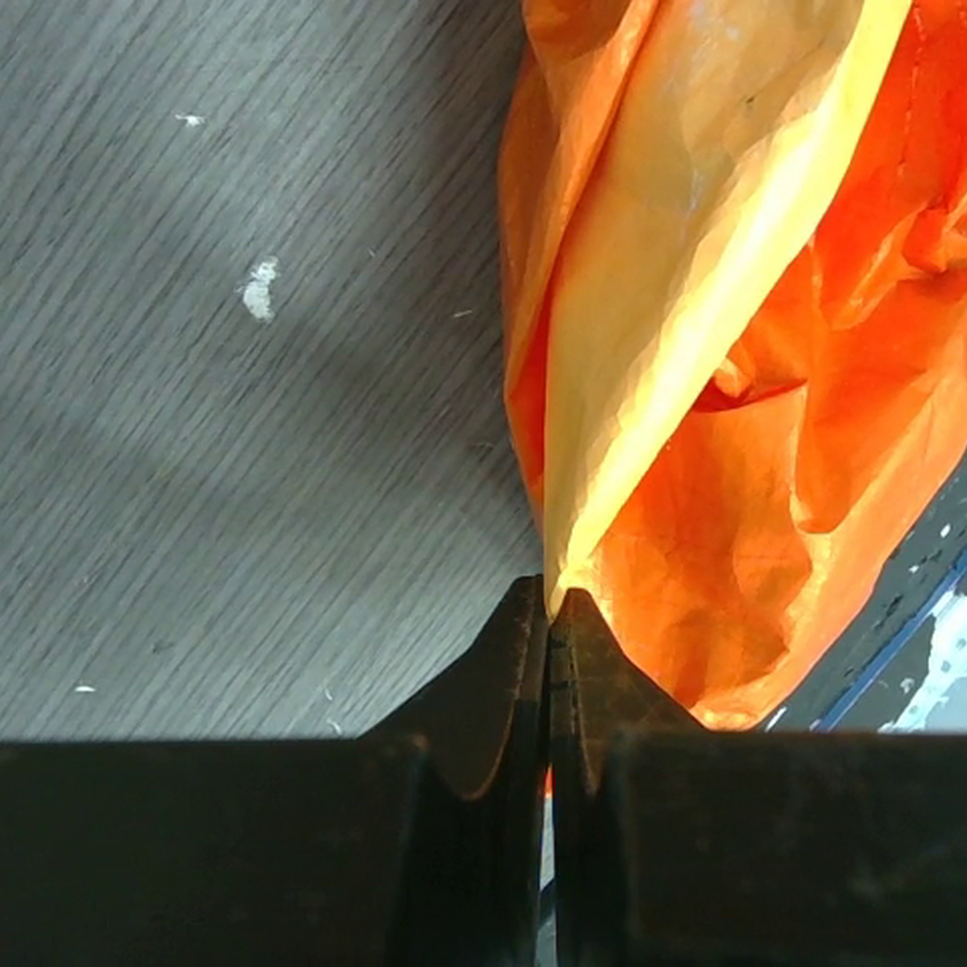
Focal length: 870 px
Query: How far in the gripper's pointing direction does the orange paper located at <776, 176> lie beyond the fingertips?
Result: The orange paper located at <776, 176> is 1.4 cm ahead.
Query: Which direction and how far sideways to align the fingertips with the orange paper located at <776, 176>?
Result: 2.9 cm to the right or so.
